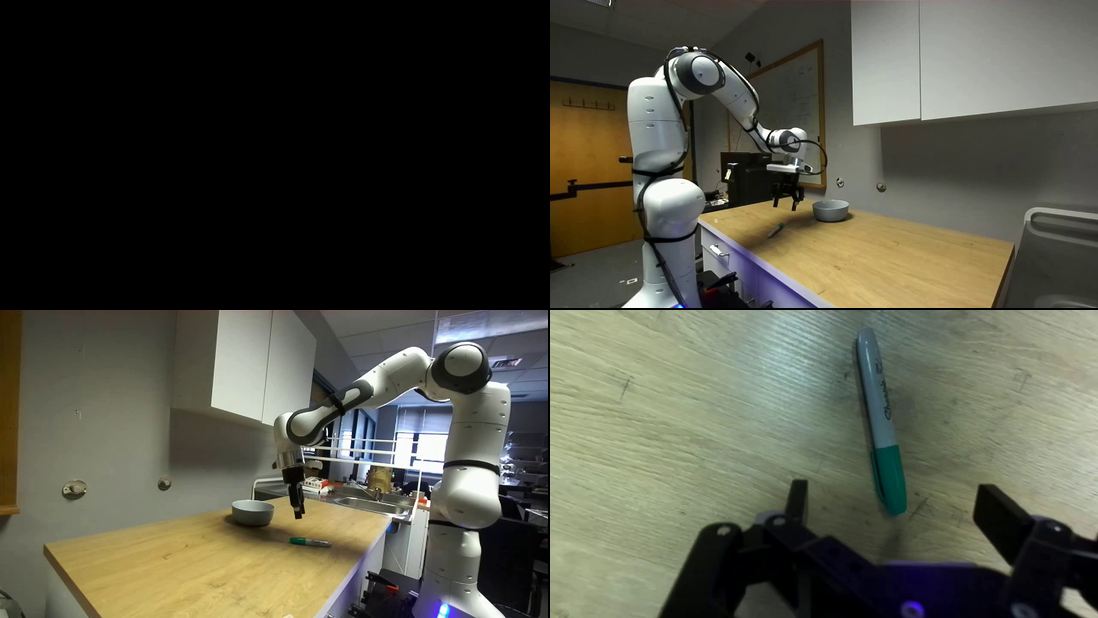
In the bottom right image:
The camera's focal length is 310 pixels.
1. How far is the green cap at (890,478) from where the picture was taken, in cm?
About 23.5 cm.
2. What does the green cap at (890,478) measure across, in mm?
The green cap at (890,478): about 22 mm.
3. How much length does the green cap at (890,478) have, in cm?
It comes to about 5.3 cm.
